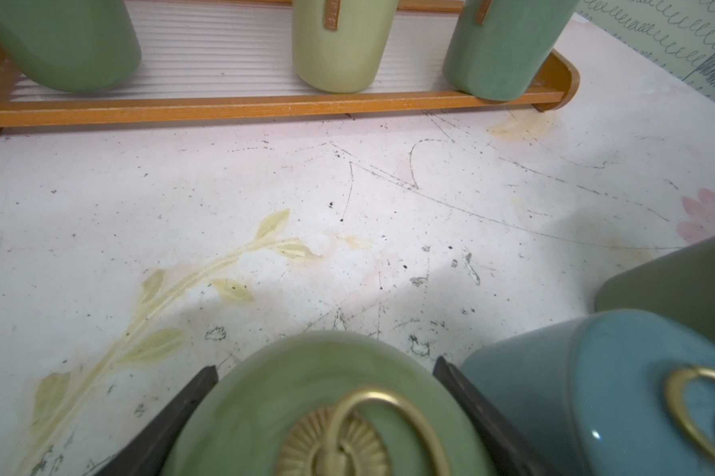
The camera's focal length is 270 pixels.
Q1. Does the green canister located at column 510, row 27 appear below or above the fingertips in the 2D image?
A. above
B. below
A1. A. above

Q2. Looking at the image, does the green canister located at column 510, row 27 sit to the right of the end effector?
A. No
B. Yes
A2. B. Yes

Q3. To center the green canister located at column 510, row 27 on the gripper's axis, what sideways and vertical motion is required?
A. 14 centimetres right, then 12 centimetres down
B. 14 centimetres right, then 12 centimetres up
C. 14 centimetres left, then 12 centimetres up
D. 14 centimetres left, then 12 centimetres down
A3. B. 14 centimetres right, then 12 centimetres up

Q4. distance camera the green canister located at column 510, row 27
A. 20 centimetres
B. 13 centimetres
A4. A. 20 centimetres

